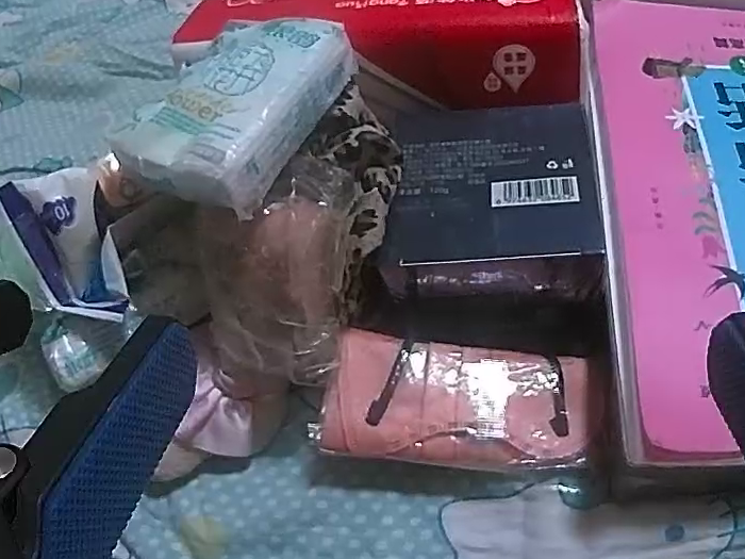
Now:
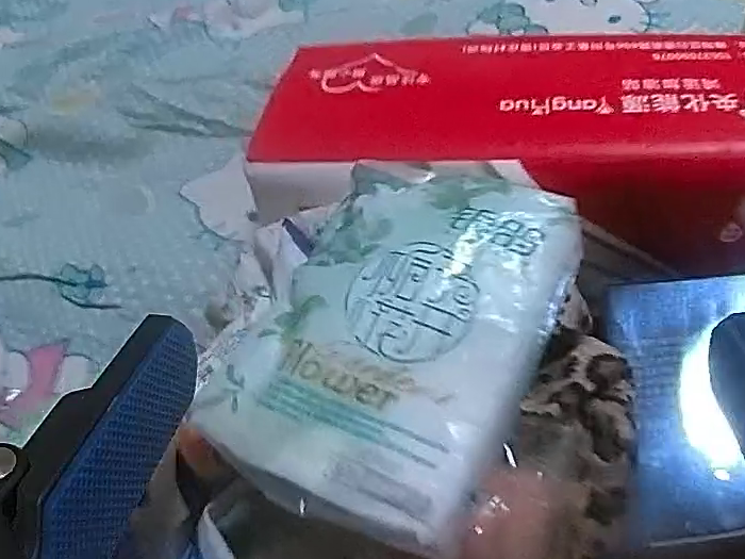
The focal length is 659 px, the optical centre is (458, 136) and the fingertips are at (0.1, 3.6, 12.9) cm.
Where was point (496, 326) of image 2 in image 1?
[280, 76]
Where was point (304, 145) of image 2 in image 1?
[208, 31]
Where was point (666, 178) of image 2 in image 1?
[435, 38]
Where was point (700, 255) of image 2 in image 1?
[469, 99]
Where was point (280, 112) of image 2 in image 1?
[197, 17]
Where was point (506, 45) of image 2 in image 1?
out of view
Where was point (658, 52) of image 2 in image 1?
out of view
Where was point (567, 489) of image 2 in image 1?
[337, 211]
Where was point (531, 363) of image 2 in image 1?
[307, 111]
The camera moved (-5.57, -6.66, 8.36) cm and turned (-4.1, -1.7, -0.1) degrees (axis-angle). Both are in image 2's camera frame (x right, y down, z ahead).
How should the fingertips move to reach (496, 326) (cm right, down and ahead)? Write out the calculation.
In image 1: (280, 76)
Lens distortion: small
With the camera's turn undone = (280, 76) rotated by (4.1, 1.7, 0.1) degrees = (299, 28)
Shift in y = 28 - 326 = -298 px
Pixels from centre = 28 - 136 = -108 px
Depth = (focal length × move down - pixels from centre × move ahead) / shift = (659 × (-6.66) - (-108) × 8.36) / (-298) = (-4388.94 - (-902.88)) / (-298) = -3486.06 / (-298) = 11.7 cm
Right of the camera = (x - centre x) × depth / focal length = (496 - 458) × 11.7 / 659 = 0.7 cm
Down from the camera = (y - centre y) × depth / focal length = (326 - 136) × 11.7 / 659 = 3.4 cm
Offset = (right, down, depth) - fingertips = (0.7, 3.4, 11.7) - (0.1, 3.6, 12.9) = (0.6, -0.2, -1.2) cm
Would closing now pinch that exact spot? yes
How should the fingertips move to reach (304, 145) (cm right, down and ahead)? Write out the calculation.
In image 1: (208, 31)
Lens distortion: large, but it has little effect on this depth
With the camera's turn undone = (208, 31) rotated by (4.1, 1.7, 0.1) degrees = (227, -17)
Shift in y = -17 - 145 = -162 px
Pixels from centre = -17 - 136 = -153 px
Depth = (focal length × move down - pixels from centre × move ahead) / shift = (659 × (-6.66) - (-153) × 8.36) / (-162) = (-4388.94 - (-1279.08)) / (-162) = -3109.86 / (-162) = 19.2 cm
Right of the camera = (x - centre x) × depth / focal length = (304 - 458) × 19.2 / 659 = -4.5 cm
Down from the camera = (y - centre y) × depth / focal length = (145 - 136) × 19.2 / 659 = 0.3 cm
Offset = (right, down, depth) - fingertips = (-4.5, 0.3, 19.2) - (0.1, 3.6, 12.9) = (-4.6, -3.3, 6.3) cm
Would closing now pinch that exact spot? no
